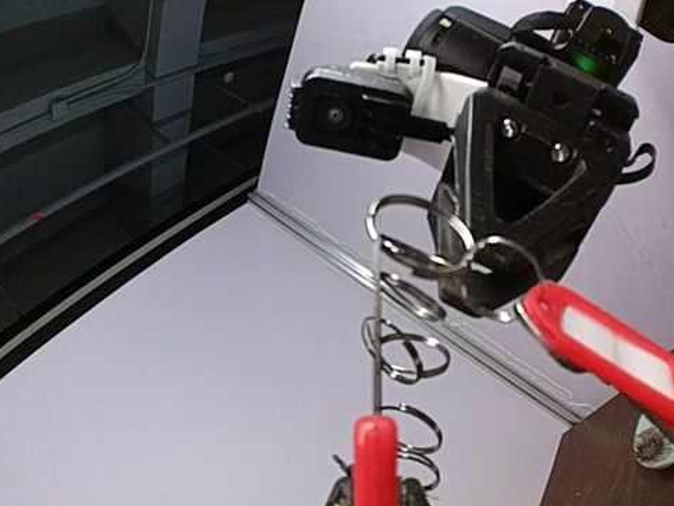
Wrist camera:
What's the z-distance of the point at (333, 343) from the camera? It's 95.1 cm away.
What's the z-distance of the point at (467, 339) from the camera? It's 101.3 cm away.
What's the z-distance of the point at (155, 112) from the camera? It's 253.2 cm away.
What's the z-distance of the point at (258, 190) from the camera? It's 116.2 cm away.
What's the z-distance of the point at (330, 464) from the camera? It's 76.6 cm away.
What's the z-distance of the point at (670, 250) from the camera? It's 64.1 cm away.
